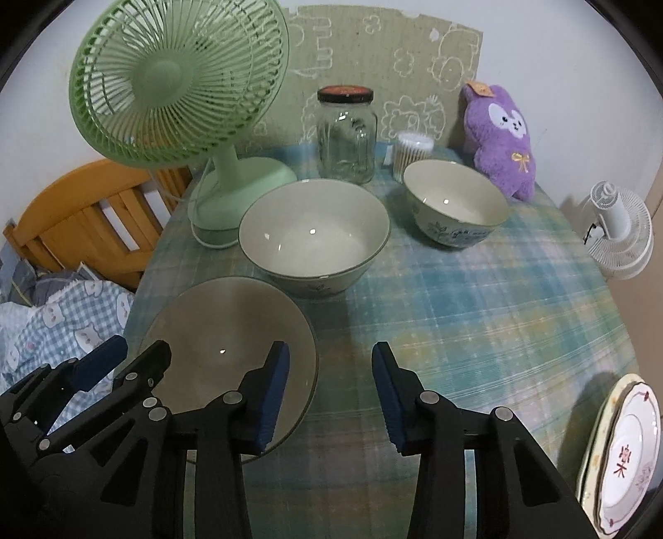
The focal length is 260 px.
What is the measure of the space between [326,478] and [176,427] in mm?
142

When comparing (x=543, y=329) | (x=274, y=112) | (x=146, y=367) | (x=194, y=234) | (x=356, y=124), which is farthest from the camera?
(x=274, y=112)

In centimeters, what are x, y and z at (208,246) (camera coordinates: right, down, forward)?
(-15.0, -4.6, 28.7)

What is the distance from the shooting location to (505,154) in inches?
11.56

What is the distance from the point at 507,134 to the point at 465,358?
0.354 meters

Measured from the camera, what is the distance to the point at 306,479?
15.0 cm

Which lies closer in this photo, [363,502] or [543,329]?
[363,502]

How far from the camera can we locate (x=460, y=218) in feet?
0.903

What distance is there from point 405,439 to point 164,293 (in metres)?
0.290

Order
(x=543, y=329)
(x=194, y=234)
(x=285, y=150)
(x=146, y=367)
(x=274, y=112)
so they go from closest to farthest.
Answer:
(x=146, y=367)
(x=543, y=329)
(x=194, y=234)
(x=274, y=112)
(x=285, y=150)

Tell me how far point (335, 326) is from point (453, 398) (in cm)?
12.3

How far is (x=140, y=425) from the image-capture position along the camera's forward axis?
0.179 ft

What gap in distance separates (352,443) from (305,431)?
0.037m

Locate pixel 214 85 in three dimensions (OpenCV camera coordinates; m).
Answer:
(-0.093, -0.161, 0.145)

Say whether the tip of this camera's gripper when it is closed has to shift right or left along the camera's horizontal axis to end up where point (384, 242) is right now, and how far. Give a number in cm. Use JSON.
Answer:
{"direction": "right", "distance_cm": 4.0}

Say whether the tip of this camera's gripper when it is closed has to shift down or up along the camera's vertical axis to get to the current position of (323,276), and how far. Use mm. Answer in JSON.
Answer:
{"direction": "up", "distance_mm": 41}

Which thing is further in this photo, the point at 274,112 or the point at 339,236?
the point at 274,112

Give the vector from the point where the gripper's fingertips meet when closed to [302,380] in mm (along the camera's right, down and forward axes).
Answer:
(-16, 16, 2)

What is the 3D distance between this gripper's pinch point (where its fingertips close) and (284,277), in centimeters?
6.8

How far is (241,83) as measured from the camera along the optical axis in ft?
0.512

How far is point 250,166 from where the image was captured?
362 millimetres

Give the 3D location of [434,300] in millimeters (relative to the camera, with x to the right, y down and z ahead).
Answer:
(103, 16, 237)

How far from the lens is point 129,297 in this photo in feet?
1.704

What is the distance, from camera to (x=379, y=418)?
0.580ft

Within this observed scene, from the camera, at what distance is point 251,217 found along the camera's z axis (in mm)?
218

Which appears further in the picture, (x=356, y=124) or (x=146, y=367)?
(x=356, y=124)

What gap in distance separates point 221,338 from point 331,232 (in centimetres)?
14.3
